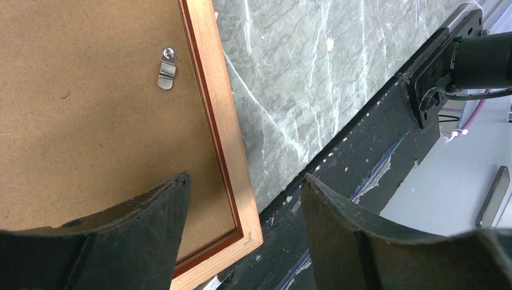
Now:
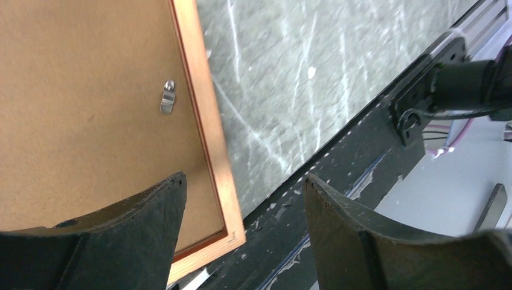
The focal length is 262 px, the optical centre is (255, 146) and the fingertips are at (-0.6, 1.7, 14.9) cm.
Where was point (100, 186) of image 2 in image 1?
[84, 184]
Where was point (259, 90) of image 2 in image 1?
[274, 64]
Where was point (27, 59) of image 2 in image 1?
out of view
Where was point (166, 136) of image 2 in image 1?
[167, 118]
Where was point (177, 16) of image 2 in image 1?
out of view
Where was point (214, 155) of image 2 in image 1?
[226, 142]
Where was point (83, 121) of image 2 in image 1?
[55, 99]
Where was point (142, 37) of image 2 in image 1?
out of view
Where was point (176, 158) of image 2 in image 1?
[179, 146]
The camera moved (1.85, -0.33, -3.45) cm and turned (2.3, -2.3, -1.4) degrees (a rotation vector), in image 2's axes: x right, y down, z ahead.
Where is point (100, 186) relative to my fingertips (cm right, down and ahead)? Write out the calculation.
Same point in image 1: (84, 184)
Lens distortion: small
Corrected for the turn = (84, 184) rotated by (-2.3, 2.3, 1.4) degrees = (97, 190)
Disparity in y = 190 - 186 = 4 px, too small to triangulate
Estimated depth ≈ 16.1 cm
Right of the camera = (x - centre x) · depth / focal length = (100 - 255) · 16.1 / 262 = -9.5 cm
Down from the camera = (y - centre y) · depth / focal length = (186 - 146) · 16.1 / 262 = 2.5 cm
Offset = (right, down, depth) - fingertips = (-9.5, 2.5, 16.1) - (-0.6, 1.7, 14.9) = (-8.9, 0.8, 1.2) cm
Between the fingers? no
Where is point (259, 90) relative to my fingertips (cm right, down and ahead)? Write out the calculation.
Same point in image 1: (274, 64)
Lens distortion: small
Corrected for the turn = (274, 64) rotated by (-2.3, 2.3, 1.4) degrees = (286, 76)
Disparity in x = 286 - 259 = 27 px
Pixels from centre = 286 - 255 = 31 px
Depth = (focal length · move right - pixels from centre · move ahead) / disparity = (262 · 1.85 - 31 · (-3.45)) / 27 = (484.7 - (-106.95)) / 27 = 591.65 / 27 = 21.9 cm
Right of the camera = (x - centre x) · depth / focal length = (259 - 255) · 21.9 / 262 = 0.3 cm
Down from the camera = (y - centre y) · depth / focal length = (90 - 146) · 21.9 / 262 = -4.7 cm
Offset = (right, down, depth) - fingertips = (0.3, -4.7, 21.9) - (-0.6, 1.7, 14.9) = (0.9, -6.4, 7.0) cm
Between the fingers? no
